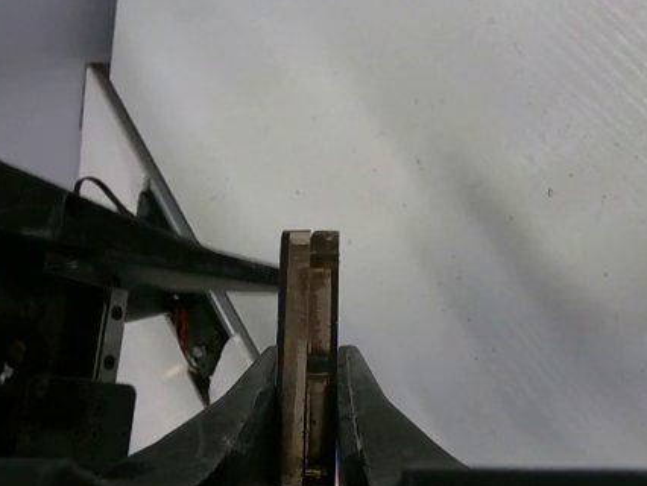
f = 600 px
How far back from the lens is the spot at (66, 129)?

0.766 m.

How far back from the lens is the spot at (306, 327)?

0.126 m.

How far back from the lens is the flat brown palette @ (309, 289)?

0.129 m.

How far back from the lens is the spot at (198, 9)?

0.478 m.

